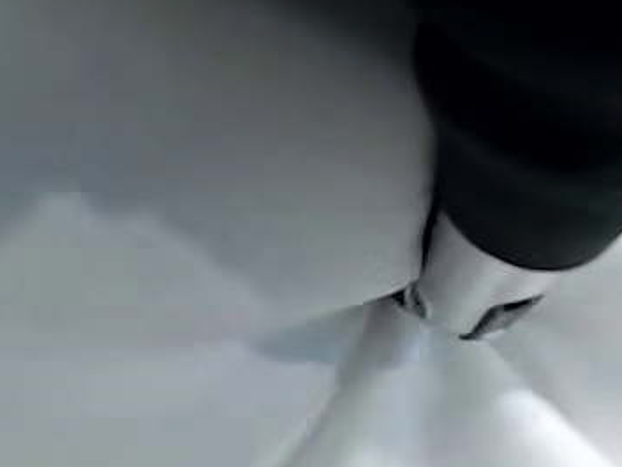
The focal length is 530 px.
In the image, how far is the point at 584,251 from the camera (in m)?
0.094

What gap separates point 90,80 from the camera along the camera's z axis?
0.094 m

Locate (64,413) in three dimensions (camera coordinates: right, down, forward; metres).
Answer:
(-0.052, 0.038, 0.110)

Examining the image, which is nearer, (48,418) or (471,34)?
(471,34)

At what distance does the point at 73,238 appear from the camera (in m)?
0.101

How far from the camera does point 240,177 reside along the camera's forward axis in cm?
10.3

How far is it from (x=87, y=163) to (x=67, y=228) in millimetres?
13

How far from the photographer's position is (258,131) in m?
0.102

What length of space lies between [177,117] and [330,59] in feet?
0.096

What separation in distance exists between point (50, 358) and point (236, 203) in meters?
0.049

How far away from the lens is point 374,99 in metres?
0.103

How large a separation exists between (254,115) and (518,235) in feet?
0.171

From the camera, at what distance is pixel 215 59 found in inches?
3.78

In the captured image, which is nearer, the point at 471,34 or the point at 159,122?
the point at 471,34

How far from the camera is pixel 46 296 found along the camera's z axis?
102 millimetres

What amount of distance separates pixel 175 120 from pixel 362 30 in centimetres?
3.7

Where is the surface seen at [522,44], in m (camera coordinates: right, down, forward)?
(0.026, -0.022, 0.067)

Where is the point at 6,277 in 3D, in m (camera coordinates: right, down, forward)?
(-0.056, 0.008, 0.099)

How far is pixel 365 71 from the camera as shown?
0.101 m
